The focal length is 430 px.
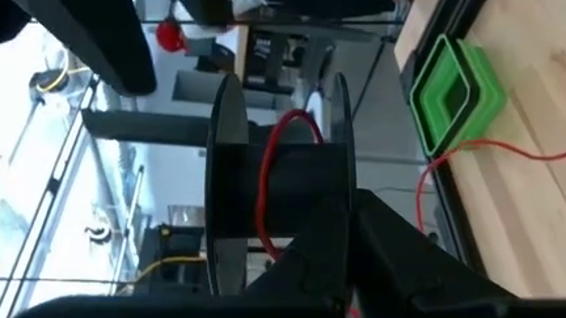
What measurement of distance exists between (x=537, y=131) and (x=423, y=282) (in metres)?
0.40

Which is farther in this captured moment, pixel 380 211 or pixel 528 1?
pixel 528 1

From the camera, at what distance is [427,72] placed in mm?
535

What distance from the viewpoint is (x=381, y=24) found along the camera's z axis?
2.59m

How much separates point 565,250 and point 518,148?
111 mm

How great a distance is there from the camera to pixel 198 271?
2.62 metres

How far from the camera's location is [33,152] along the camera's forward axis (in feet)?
12.13

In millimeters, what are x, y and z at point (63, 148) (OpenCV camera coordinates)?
(-1837, -94, 3696)

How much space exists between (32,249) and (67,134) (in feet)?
3.27

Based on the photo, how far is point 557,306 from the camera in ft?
0.11

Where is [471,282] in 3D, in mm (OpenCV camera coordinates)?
(27, 18, 60)

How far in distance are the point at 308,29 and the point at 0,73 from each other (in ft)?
8.09

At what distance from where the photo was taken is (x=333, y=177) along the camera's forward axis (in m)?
0.11

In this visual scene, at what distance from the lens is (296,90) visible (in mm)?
3590

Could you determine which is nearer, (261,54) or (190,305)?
(190,305)

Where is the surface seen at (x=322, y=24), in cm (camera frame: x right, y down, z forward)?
(24.9, -83.4, 257.0)

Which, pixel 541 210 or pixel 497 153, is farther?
pixel 497 153

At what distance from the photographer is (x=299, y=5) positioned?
2.32 metres

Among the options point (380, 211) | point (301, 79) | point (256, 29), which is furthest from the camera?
point (301, 79)

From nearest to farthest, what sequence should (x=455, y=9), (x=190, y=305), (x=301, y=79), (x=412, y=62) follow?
(x=190, y=305) < (x=455, y=9) < (x=412, y=62) < (x=301, y=79)

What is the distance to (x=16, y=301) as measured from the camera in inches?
126.60

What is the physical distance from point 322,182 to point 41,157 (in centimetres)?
411.8

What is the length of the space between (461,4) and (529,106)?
17.9 centimetres
